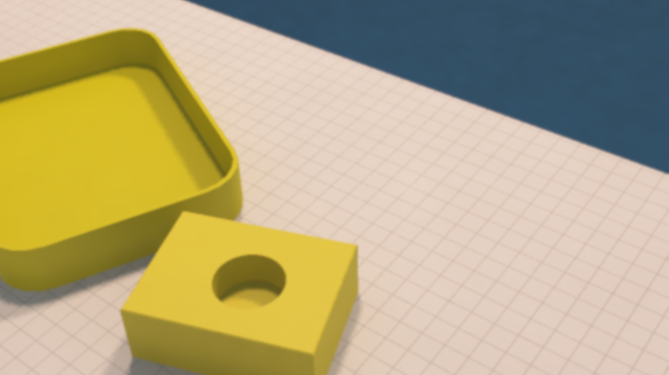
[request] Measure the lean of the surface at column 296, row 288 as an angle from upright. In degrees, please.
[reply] 90
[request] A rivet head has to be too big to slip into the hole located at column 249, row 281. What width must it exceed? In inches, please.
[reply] 1.1
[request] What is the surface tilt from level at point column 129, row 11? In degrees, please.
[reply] 0
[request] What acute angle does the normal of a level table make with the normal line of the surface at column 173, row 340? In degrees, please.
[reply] 90
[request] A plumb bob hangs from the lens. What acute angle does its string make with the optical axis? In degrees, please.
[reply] 49
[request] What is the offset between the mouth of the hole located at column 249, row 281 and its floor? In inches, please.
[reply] 0.5
